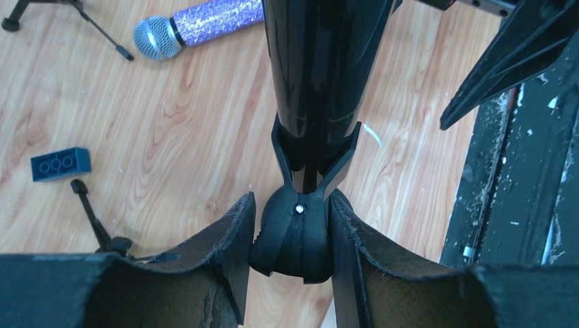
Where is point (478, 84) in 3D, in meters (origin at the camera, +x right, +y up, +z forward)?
(0.107, 0.048, 0.171)

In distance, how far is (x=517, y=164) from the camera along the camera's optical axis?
335 mm

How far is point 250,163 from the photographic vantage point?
36.7 centimetres

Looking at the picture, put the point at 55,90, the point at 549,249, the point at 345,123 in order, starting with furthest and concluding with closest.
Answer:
the point at 55,90, the point at 549,249, the point at 345,123

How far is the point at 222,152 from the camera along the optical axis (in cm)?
37.2

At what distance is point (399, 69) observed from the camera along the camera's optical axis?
36.0 cm

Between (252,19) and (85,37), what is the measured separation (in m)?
0.24

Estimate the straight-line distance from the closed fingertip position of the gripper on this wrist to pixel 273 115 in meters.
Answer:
0.24

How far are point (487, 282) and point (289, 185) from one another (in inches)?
4.12

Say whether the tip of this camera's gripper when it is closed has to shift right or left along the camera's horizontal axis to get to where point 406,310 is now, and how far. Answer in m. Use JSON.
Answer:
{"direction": "right", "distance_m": 0.022}

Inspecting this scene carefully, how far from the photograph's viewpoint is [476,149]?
35.7 cm

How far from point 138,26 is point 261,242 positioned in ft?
1.13

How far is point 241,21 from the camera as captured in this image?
1.178 ft

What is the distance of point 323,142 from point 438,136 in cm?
28.3

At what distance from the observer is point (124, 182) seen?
38.1cm

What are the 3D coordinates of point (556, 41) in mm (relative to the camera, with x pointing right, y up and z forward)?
(147, 70, 164)

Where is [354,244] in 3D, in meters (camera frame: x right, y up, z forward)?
(0.017, -0.023, 0.086)

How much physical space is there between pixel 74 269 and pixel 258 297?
34.9cm

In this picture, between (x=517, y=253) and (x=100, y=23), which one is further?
(x=100, y=23)

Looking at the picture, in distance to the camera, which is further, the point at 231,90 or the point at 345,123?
the point at 231,90

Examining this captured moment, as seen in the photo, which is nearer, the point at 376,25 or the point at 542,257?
the point at 376,25

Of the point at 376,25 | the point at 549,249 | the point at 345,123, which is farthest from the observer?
the point at 549,249

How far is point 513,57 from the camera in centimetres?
16.1

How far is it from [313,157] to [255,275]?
0.889 feet

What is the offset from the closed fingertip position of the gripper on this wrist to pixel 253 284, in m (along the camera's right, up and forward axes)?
(-0.048, -0.124, 0.203)

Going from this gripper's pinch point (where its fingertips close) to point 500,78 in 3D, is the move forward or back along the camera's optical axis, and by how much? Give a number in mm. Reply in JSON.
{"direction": "forward", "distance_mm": 27}

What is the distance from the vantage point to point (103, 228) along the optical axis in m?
0.36
